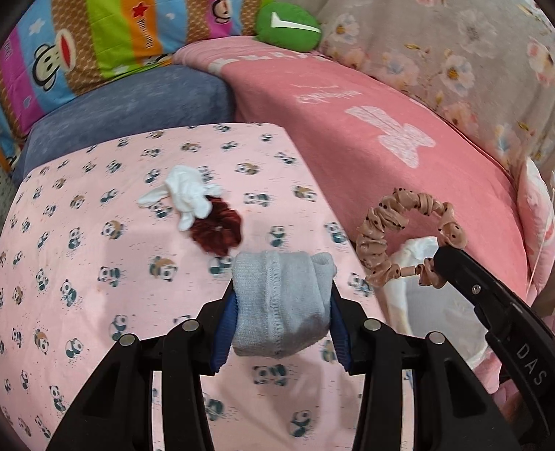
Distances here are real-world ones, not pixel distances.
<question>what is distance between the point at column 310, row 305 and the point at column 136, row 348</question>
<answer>2.9 inches</answer>
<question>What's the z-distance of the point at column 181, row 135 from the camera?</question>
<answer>14.8 inches</answer>
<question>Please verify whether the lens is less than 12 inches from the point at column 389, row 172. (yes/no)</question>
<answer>no</answer>
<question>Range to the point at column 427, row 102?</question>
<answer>27.8 inches</answer>
